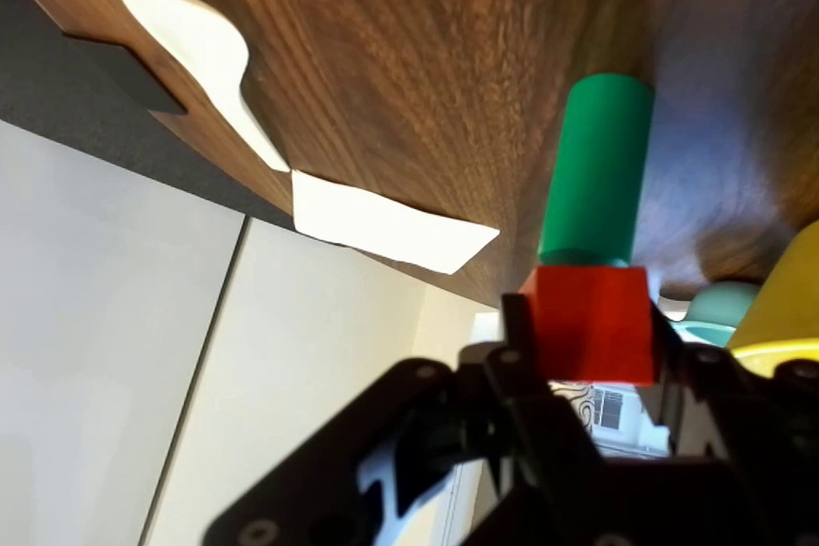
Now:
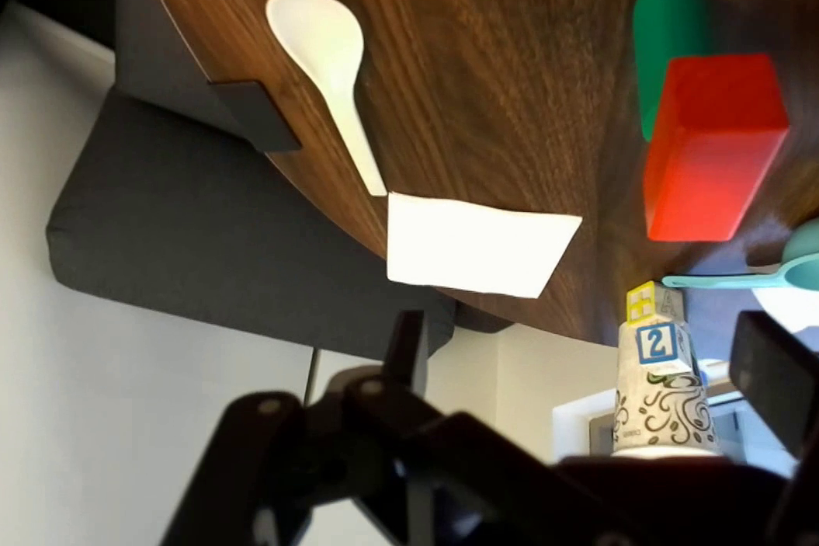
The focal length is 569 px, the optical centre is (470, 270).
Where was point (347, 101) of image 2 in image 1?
[232, 93]
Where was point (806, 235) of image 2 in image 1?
[716, 299]
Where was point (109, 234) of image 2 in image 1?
[18, 56]
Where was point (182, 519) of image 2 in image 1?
on the gripper
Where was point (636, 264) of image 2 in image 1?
hidden
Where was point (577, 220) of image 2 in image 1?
[495, 231]
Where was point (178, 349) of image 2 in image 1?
[96, 194]
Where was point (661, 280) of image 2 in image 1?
hidden
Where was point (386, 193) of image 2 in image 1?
[289, 170]
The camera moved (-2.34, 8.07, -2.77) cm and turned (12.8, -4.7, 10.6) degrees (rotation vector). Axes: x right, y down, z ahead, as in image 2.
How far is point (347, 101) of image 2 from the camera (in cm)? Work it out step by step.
In image 1: (232, 93)
Lens distortion: small
With the camera's turn undone = (232, 93) rotated by (-12.8, 4.7, -10.6) degrees = (277, 267)
Parallax in y = 267 - 101 = 166 px
Pixels from centre = 267 - 270 = -3 px
Depth = (focal length * move down - pixels from centre * move ahead) / parallax = (569 * 8.07 - (-3) * (-2.77)) / 166 = (4591.83 - 8.31) / 166 = 4583.52 / 166 = 27.6 cm
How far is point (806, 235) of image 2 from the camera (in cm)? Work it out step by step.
In image 1: (716, 299)
Lens distortion: small
With the camera's turn undone = (716, 299) rotated by (-12.8, 4.7, -10.6) degrees = (795, 379)
Parallax in y = 379 - 235 = 144 px
Pixels from centre = 379 - 270 = 109 px
Depth = (focal length * move down - pixels from centre * move ahead) / parallax = (569 * 8.07 - 109 * (-2.77)) / 144 = (4591.83 - (-301.93)) / 144 = 4893.76 / 144 = 34.0 cm
